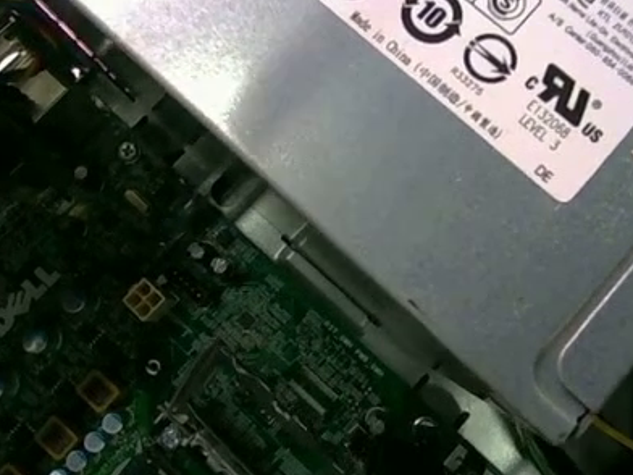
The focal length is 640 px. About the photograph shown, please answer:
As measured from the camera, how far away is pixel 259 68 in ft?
0.235

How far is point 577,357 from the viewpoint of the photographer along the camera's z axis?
6.5 centimetres

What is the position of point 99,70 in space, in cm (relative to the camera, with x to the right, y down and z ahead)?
(-7.3, -5.7, 22.0)

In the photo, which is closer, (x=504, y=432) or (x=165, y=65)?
(x=165, y=65)

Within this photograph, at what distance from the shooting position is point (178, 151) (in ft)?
0.740

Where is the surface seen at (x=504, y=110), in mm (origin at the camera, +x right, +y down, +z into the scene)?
(21, -14, 69)

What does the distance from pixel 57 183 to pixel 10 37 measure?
4.9 cm

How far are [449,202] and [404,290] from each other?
0.035 ft

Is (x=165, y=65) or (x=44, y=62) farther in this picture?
(x=44, y=62)

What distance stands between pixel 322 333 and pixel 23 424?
0.320 feet

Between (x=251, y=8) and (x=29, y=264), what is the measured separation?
173 millimetres

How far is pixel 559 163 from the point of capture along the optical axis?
0.221 feet

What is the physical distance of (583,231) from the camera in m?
0.066

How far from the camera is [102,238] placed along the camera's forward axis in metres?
0.217

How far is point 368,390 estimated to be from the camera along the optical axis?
0.673ft

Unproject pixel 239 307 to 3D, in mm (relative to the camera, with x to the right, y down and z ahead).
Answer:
(-24, 23, 212)

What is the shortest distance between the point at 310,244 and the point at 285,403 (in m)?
0.052

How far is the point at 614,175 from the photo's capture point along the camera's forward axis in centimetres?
6.7

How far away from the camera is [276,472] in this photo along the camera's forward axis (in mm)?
203

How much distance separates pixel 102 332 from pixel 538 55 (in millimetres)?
178
